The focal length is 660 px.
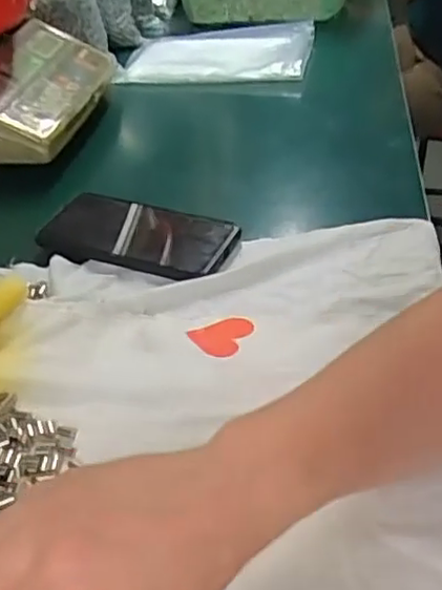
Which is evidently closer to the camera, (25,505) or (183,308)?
(25,505)

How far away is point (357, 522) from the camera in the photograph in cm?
33.3

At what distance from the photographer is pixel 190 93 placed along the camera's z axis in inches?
34.13

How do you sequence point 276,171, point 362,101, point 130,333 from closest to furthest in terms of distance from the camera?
point 130,333 < point 276,171 < point 362,101

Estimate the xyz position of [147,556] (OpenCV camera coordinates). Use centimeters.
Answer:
(-2.7, 9.7, 23.9)

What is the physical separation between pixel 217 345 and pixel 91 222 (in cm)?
19.5

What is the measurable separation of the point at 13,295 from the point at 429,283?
30.7 cm

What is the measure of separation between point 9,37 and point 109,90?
14.2 cm

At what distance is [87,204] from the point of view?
596mm

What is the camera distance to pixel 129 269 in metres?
0.536

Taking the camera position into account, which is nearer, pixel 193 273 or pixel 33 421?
pixel 33 421

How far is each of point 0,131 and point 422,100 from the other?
965 millimetres

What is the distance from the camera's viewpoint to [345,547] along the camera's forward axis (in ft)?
1.057

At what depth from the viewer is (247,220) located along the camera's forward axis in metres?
0.642

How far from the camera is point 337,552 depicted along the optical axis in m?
0.320

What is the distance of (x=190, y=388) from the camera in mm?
419

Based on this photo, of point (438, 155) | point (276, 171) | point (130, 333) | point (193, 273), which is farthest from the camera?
point (438, 155)

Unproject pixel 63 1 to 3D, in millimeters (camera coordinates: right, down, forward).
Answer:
(-196, -366, 856)

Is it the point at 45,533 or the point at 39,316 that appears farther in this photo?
the point at 39,316

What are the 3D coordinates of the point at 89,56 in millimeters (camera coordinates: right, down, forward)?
(-159, -289, 828)

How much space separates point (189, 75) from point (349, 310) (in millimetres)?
539

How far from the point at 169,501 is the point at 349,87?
1.083 metres

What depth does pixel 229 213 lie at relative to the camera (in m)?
0.652
